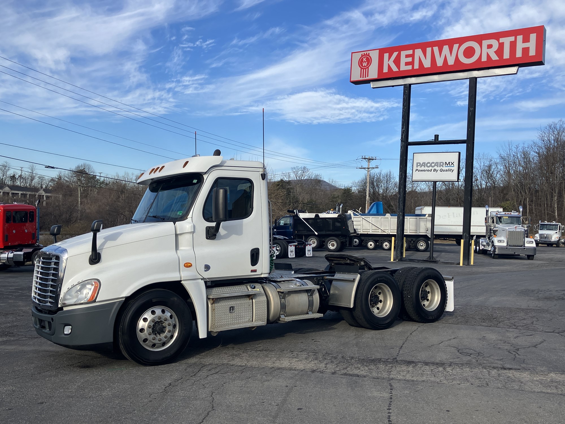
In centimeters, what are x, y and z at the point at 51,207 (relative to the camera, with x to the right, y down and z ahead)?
(-2765, -59, 5741)

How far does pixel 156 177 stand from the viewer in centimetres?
701

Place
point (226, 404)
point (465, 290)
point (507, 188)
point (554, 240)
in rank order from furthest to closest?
1. point (507, 188)
2. point (554, 240)
3. point (465, 290)
4. point (226, 404)

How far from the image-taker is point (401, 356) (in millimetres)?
6527

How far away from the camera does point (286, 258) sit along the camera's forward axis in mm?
24656

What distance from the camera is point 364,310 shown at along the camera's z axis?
7828mm

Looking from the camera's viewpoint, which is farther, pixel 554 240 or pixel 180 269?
pixel 554 240

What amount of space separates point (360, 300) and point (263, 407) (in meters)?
3.56

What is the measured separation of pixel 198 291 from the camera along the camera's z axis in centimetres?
627

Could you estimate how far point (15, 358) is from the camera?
6.43 meters

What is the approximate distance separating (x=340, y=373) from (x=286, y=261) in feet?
57.7

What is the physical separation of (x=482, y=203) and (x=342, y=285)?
7224 cm

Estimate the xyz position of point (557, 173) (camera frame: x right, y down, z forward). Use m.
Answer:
(38.22, -5.28, 66.62)

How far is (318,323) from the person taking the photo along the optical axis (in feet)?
29.0

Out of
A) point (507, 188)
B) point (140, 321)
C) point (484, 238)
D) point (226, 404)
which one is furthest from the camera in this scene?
point (507, 188)

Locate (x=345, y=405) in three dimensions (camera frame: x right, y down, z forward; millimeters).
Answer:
(619, 1886, 4676)

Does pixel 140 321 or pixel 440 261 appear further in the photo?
pixel 440 261

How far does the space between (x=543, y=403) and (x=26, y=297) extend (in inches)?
464

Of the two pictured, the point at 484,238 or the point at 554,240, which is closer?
the point at 484,238

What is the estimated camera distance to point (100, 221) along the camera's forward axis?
563 centimetres

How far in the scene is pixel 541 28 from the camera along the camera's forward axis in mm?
21156

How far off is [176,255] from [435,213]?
34.9 metres

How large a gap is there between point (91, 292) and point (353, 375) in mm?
3206
